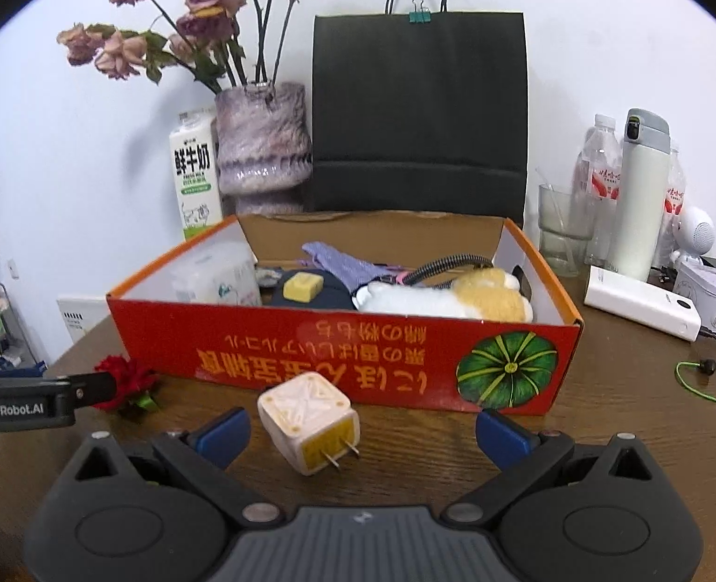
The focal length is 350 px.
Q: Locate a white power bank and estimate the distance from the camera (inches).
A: 641,308, 10.9 in
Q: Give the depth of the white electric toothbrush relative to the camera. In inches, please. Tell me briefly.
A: I can't find the white electric toothbrush in this picture.
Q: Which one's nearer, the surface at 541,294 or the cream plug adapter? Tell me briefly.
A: The cream plug adapter is closer to the camera.
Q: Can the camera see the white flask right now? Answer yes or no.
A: yes
